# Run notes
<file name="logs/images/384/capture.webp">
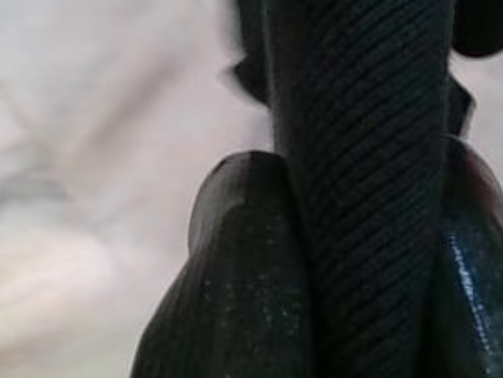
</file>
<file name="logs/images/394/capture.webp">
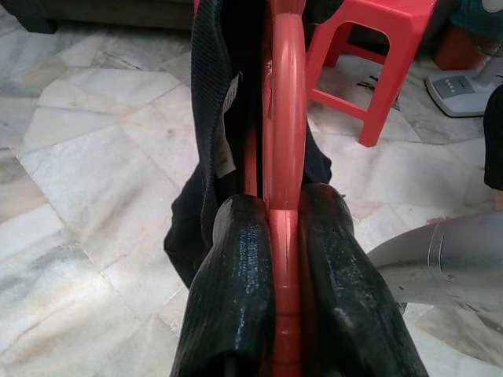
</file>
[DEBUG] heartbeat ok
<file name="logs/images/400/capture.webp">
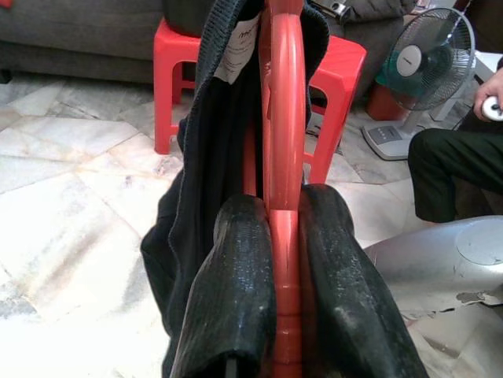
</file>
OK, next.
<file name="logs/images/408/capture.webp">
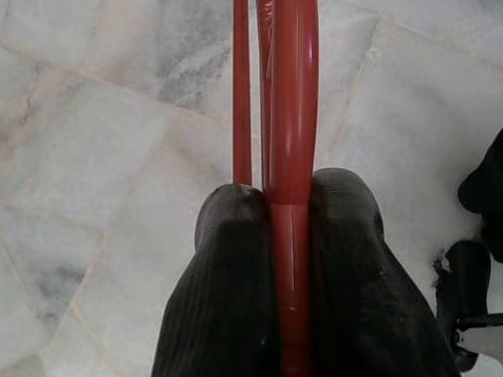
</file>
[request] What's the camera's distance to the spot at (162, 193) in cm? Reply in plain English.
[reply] The depth is 65.9 centimetres.
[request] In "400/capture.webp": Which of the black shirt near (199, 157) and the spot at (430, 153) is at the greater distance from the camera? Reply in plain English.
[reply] The spot at (430, 153), I'd say.
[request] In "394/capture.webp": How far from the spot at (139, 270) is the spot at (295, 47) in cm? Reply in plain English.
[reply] Best guess: 86.1 centimetres.
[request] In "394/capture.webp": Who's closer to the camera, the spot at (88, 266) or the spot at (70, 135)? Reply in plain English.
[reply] That's the spot at (88, 266).
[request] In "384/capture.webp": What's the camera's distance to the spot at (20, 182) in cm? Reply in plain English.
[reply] Close to 92.0 centimetres.
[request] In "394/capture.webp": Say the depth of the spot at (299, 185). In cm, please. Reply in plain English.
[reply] 8.1 centimetres.
